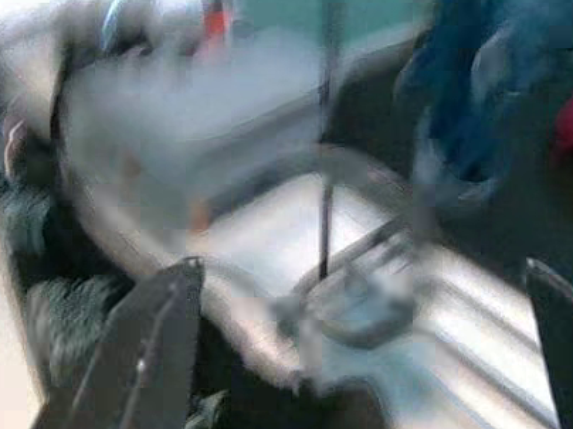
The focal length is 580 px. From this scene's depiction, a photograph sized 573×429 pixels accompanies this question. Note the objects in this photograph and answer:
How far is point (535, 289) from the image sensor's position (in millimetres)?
106

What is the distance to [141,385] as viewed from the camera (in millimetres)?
77

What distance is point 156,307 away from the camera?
0.092 meters

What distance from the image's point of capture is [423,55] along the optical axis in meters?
0.693

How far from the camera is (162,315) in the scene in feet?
0.296

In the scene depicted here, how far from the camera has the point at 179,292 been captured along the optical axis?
0.099 metres

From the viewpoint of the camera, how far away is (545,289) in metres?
0.101

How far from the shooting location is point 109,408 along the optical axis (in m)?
0.073

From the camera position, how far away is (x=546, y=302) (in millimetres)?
101
